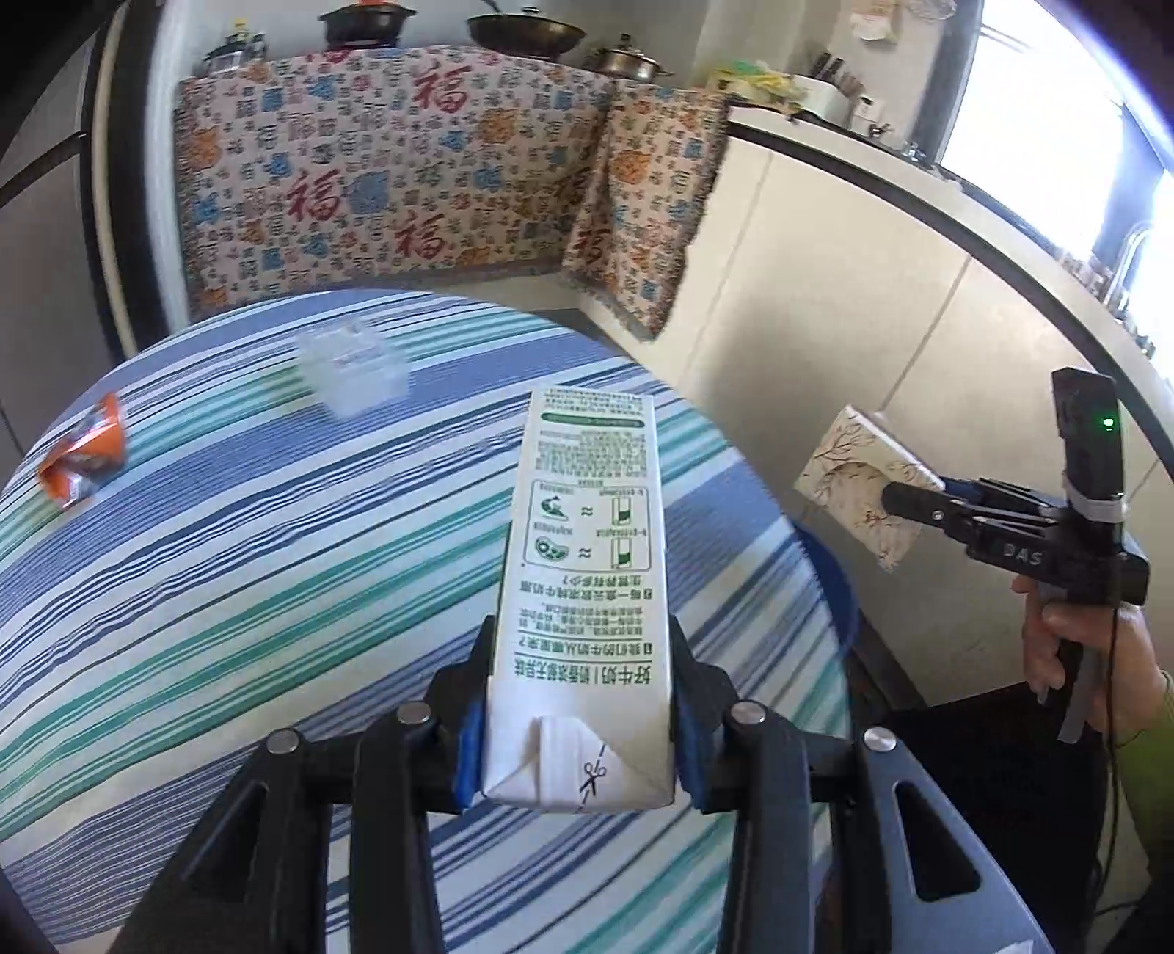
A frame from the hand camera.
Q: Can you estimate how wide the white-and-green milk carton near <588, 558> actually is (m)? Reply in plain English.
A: To grasp the white-and-green milk carton near <588, 558>, the gripper must open about 0.038 m.
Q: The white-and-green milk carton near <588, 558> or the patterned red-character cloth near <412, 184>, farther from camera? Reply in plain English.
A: Looking at the white-and-green milk carton near <588, 558> and the patterned red-character cloth near <412, 184>, the one further back is the patterned red-character cloth.
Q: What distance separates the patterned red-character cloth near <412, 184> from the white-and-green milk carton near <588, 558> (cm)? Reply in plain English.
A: The Euclidean distance from the patterned red-character cloth near <412, 184> to the white-and-green milk carton near <588, 558> measures 99.0 cm.
